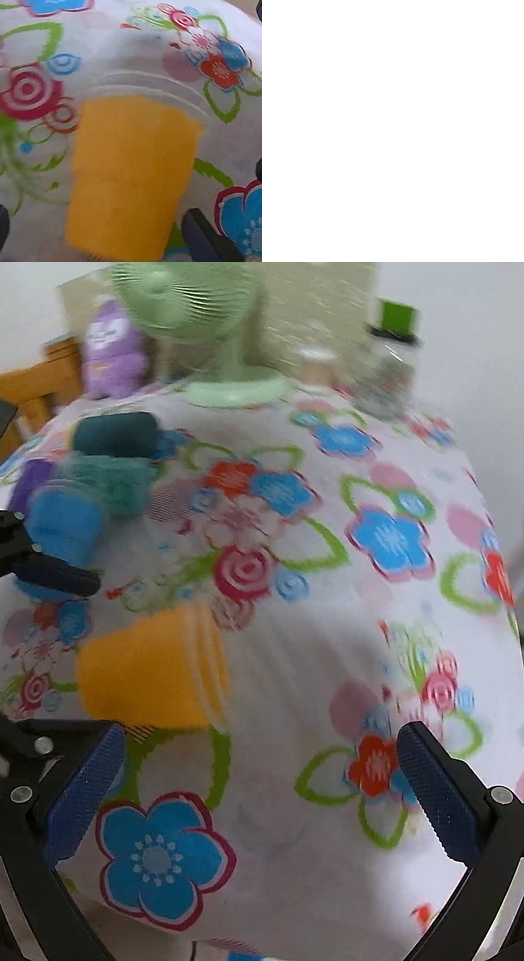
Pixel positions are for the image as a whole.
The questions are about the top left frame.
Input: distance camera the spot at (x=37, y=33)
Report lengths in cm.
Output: about 20.5 cm
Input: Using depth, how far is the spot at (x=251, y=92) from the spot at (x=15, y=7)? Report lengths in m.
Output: about 0.249 m
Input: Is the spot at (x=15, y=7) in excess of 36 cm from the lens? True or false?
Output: false
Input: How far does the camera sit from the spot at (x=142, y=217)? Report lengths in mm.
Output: about 101 mm
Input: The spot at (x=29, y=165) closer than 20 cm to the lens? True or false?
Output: true
